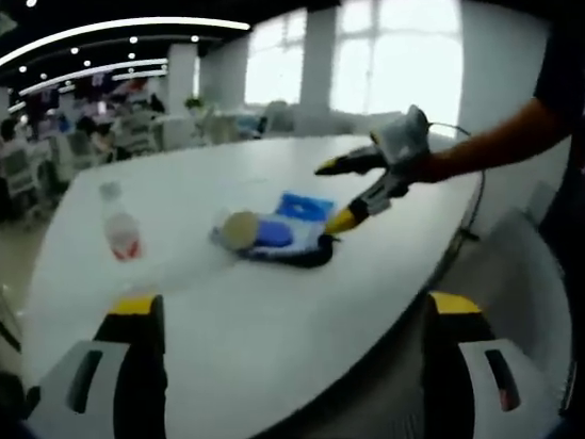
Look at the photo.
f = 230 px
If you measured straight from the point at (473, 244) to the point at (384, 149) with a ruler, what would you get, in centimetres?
Approximately 238.7cm.
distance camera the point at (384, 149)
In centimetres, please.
It's 25.8cm away.
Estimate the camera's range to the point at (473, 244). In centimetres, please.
Close to 180.2cm.
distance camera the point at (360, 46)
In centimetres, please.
Depth: 215.8cm.
